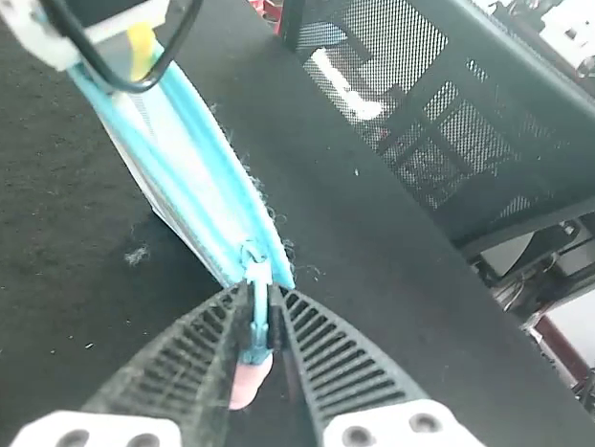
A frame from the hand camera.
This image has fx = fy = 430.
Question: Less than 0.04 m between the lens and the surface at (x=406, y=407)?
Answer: nope

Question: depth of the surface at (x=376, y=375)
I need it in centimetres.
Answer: about 9.4 cm

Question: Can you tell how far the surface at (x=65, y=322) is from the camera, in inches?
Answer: about 10.6 in

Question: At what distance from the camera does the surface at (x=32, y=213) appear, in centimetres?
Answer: about 29.7 cm

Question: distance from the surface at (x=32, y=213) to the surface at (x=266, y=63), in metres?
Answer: about 0.325 m

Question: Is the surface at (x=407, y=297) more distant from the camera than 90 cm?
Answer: nope

